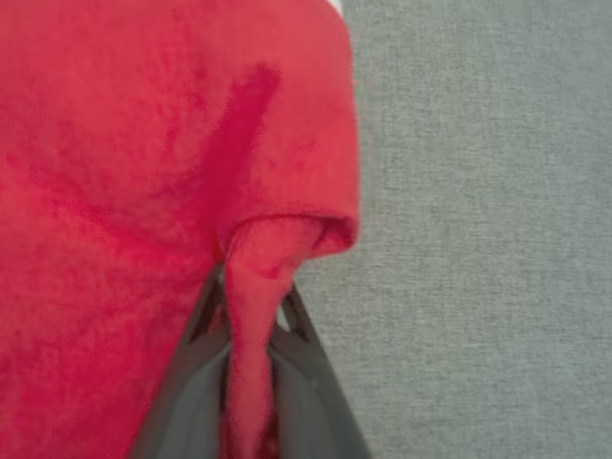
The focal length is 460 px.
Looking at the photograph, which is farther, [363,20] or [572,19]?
[572,19]

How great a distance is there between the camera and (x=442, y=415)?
149 mm

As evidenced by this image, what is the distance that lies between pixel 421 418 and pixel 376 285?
0.04 metres

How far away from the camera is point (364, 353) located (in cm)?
14.4

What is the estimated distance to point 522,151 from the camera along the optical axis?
0.604 feet

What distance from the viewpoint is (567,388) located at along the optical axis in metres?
0.17

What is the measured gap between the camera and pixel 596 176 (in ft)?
0.64

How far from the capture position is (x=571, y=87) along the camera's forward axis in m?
0.20

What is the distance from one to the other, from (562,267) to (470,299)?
0.04 metres

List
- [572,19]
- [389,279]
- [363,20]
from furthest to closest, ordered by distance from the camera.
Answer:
[572,19], [363,20], [389,279]

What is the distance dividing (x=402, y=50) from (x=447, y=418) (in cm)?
12.7

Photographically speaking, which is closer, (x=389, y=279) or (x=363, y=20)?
(x=389, y=279)

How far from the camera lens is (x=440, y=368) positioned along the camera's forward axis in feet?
0.50

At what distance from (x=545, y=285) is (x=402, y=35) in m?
0.10

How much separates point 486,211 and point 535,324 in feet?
0.14

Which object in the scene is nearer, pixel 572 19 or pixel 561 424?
pixel 561 424

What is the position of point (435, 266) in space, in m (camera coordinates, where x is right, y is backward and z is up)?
(0.042, -0.159, -0.012)

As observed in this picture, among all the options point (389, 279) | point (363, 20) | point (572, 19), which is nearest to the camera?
point (389, 279)

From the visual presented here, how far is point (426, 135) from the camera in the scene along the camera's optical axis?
17.1 cm

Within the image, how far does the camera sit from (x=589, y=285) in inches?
7.09

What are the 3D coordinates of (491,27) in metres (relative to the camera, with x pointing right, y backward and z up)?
(0.072, -0.195, 0.080)

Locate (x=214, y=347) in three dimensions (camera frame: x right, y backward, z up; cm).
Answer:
(-1.5, -7.5, -2.0)

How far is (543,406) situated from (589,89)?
129 mm
